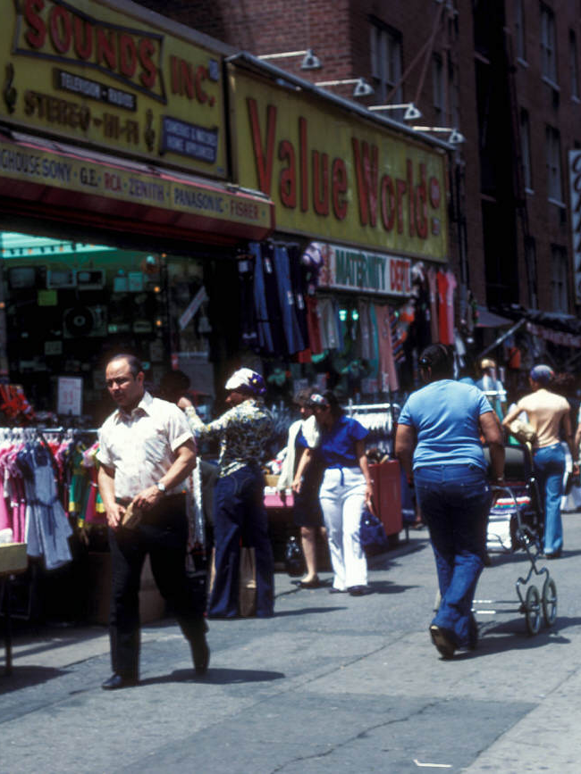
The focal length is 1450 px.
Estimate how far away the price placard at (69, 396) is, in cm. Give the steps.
Edge pixels: (70, 376), (69, 416)
Physical size ≈ 33.9 cm
Size in the image = √((70 - 69)² + (416 - 376)²) = 40 px
Distance = focal length × physical size / size in the image = 1450 × 33.9 / 40 = 1228.9 cm
